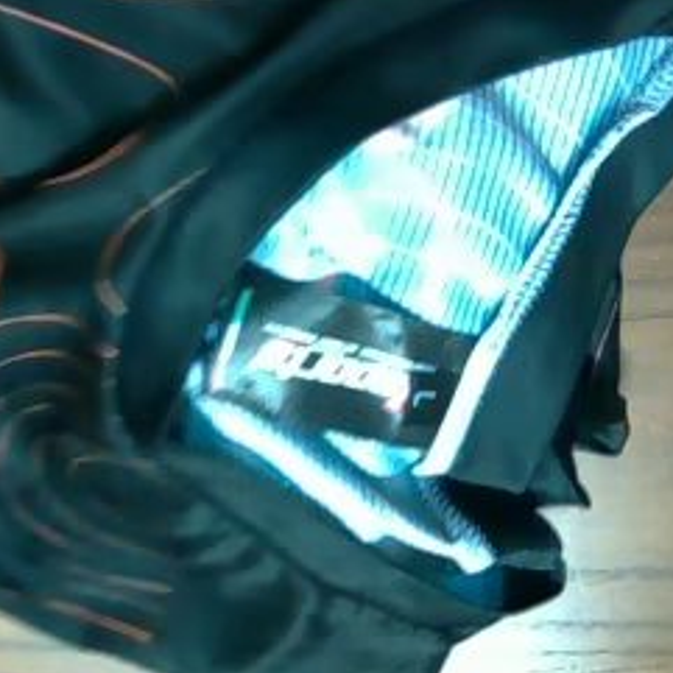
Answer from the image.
* **the dark label at column 325, row 358 z-depth:** 19.1 cm
* **breadth of the dark label at column 325, row 358:** 3.0 cm
* **physical length of the dark label at column 325, row 358:** 5.1 cm
